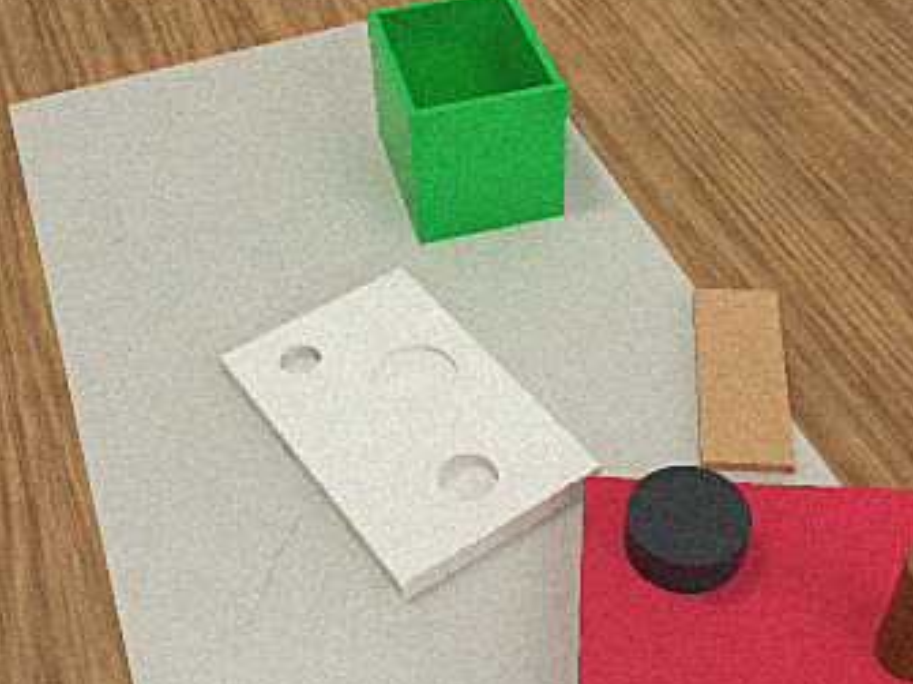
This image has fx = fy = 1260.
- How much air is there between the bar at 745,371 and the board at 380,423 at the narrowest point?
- 0.04 m
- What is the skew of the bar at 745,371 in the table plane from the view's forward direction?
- 8°
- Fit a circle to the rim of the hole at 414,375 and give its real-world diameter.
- 0.04 m
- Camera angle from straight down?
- 45°
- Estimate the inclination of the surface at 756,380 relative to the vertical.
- 90°
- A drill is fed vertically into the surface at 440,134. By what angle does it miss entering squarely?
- 90°
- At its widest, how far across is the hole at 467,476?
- 0.02 m
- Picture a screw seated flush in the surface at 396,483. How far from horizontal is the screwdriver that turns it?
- 90°
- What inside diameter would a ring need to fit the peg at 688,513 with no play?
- 0.04 m
